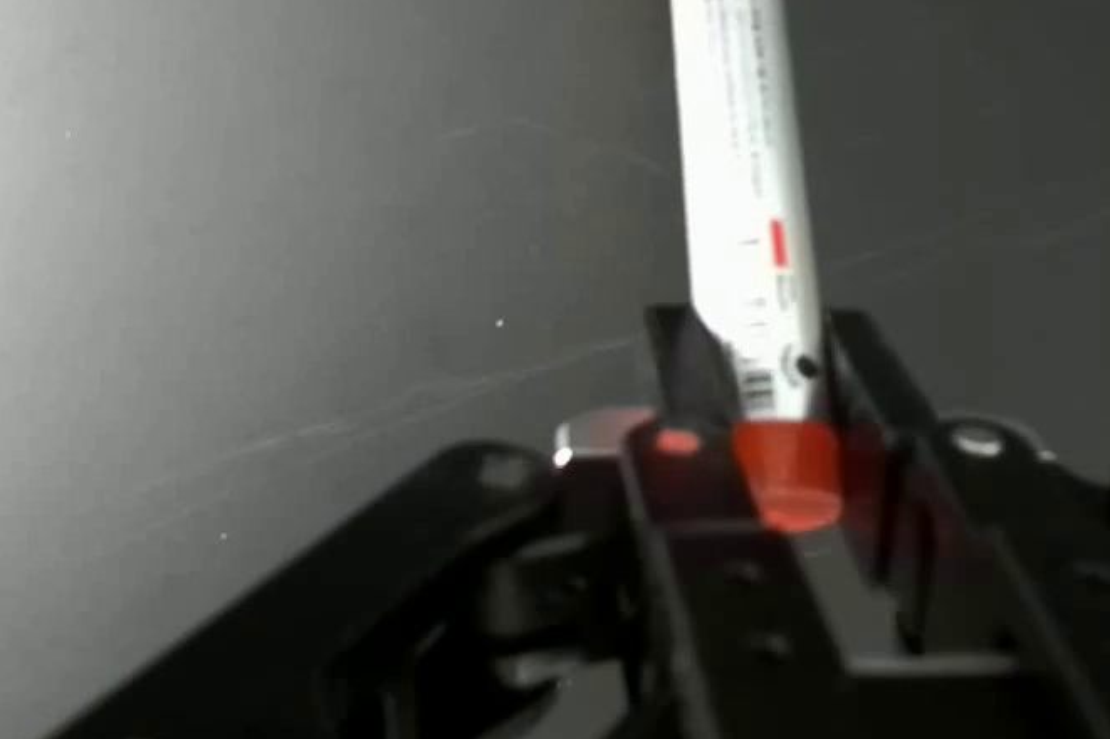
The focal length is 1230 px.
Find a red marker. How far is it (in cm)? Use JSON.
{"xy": [741, 131], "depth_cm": 17.0}
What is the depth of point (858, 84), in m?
0.242
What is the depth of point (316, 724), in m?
0.088
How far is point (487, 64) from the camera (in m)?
0.235
